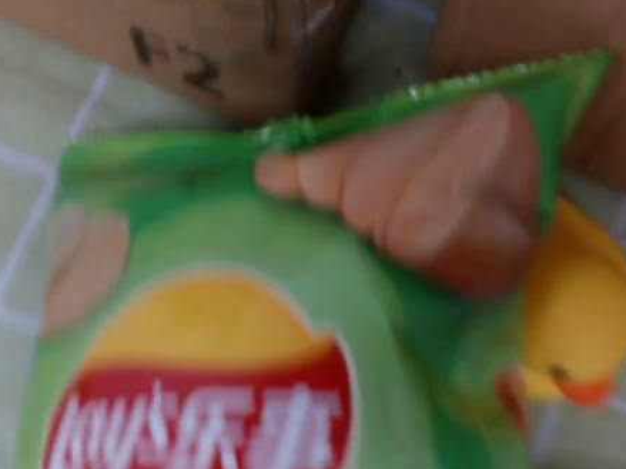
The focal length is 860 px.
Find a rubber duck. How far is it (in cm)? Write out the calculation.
Location: (575, 331)
Opposite edges: (572, 401), (595, 223)
Span in the image = √((595 − 572)² + (401 − 223)²) = 179 px
Real span ≈ 4.1 cm
Depth = focal length × real span ÷ span in the image = 860 × 4.1 ÷ 179 = 19.7 cm
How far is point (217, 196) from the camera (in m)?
0.172
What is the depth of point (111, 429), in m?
0.159
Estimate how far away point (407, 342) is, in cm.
14.9
